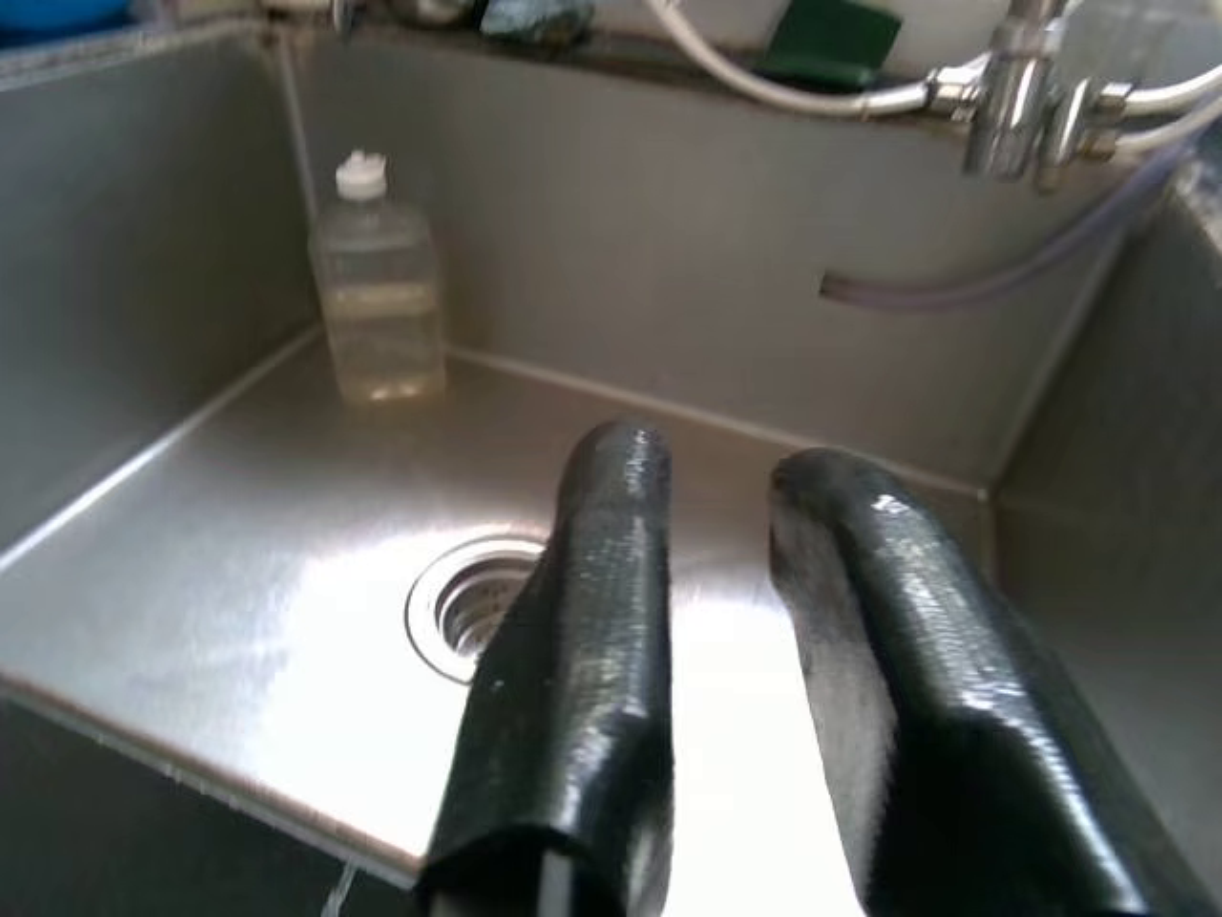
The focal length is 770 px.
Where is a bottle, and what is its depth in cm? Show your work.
Pixel: (375, 258)
Edge pixels: (356, 151), (397, 398)
Size in the image = sqrt((397 - 356)^2 + (398 - 151)^2) = 250 px
Actual size ≈ 16.4 cm
Distance = focal length * actual size / size in the image = 770 * 16.4 / 250 = 50.5 cm
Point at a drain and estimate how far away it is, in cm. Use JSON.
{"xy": [461, 600], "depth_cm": 42.8}
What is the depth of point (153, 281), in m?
0.45
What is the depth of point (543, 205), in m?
0.49
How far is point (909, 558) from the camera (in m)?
0.07
